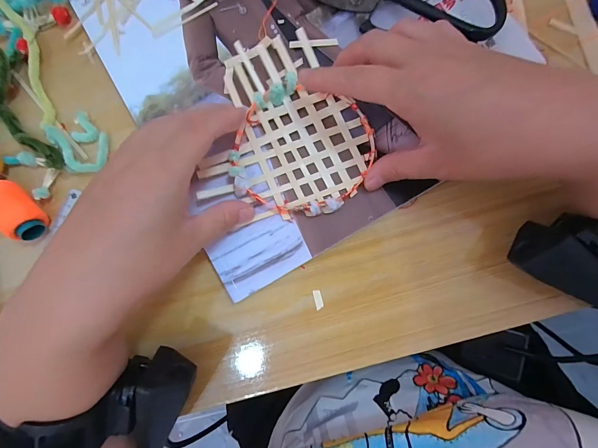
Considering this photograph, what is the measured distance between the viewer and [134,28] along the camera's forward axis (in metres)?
0.258

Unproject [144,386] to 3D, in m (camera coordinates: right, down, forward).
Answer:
(-0.092, 0.097, 0.181)

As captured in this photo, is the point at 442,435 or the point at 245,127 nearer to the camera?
the point at 442,435

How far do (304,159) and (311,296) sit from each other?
106 millimetres

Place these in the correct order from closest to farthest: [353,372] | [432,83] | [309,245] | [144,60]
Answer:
[432,83] → [309,245] → [144,60] → [353,372]

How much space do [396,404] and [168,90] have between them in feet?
1.064

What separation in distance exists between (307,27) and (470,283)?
0.236 metres

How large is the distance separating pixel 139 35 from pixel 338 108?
181 mm

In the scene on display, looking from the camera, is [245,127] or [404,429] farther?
[245,127]

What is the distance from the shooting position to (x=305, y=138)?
0.239 meters

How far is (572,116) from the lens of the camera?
136 mm

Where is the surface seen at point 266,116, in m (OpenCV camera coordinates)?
(-0.026, -0.084, 0.240)

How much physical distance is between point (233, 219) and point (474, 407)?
209mm

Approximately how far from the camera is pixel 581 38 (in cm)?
22.7

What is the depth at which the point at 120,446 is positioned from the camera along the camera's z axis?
20.5 centimetres

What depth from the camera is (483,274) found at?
0.733 feet

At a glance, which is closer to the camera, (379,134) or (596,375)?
(379,134)

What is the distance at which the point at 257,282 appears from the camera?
9.08 inches

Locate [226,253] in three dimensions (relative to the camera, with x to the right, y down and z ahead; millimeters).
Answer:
(-56, 23, 235)

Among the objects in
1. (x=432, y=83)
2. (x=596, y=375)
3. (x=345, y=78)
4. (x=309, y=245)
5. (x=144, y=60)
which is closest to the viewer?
(x=432, y=83)

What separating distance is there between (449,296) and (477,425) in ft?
0.262

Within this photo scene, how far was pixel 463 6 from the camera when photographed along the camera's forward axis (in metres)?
0.233

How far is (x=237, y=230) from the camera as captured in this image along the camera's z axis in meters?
0.239
